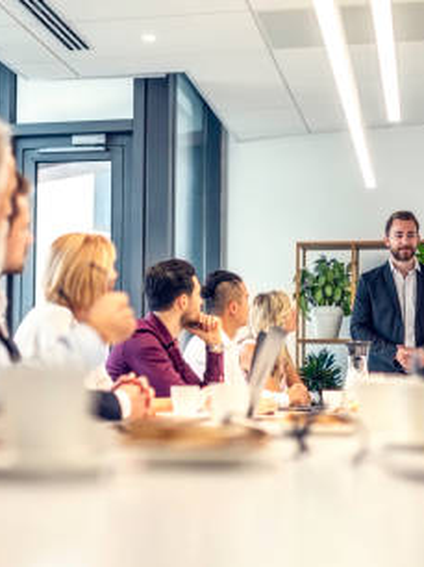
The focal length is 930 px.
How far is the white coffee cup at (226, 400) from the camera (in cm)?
200.2
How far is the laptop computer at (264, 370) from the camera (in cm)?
199.7
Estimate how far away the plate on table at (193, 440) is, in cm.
106.2
